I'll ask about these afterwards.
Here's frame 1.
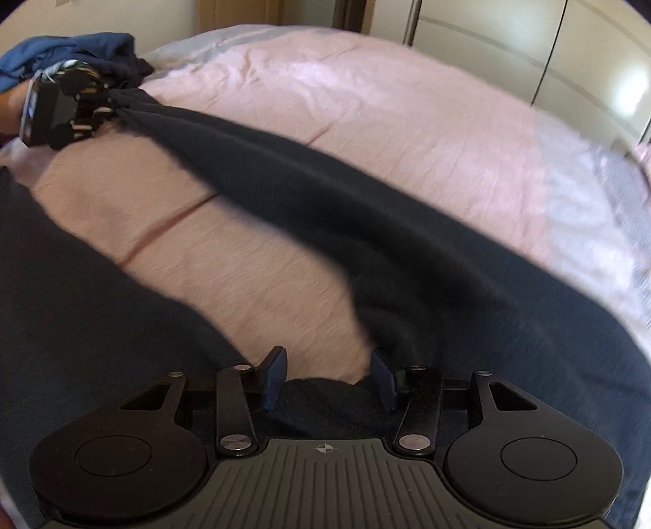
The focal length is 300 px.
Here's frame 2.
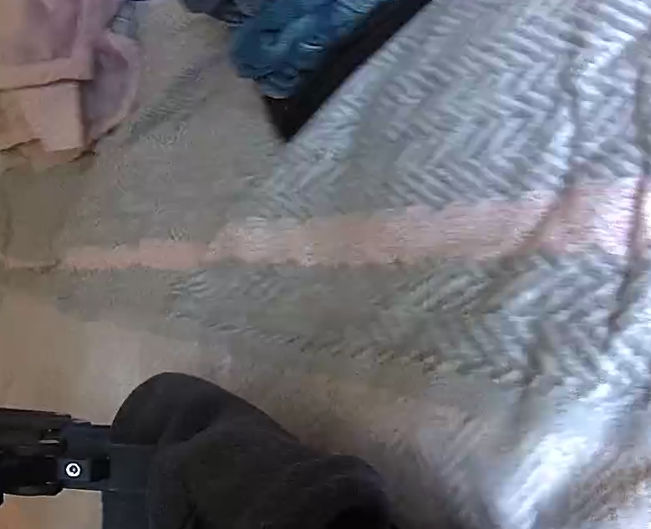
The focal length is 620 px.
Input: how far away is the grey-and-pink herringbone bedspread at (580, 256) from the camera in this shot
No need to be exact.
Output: Looks like 16 cm.
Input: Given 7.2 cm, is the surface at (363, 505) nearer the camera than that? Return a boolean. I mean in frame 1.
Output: true
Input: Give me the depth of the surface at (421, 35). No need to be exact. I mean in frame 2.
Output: The camera is 26 cm from the surface at (421, 35).
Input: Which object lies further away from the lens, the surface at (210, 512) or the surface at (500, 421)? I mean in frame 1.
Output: The more distant is the surface at (500, 421).
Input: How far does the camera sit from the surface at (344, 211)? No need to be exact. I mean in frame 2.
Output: 27 cm or so.
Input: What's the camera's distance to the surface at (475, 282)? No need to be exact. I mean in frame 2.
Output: Roughly 19 cm from the viewpoint.
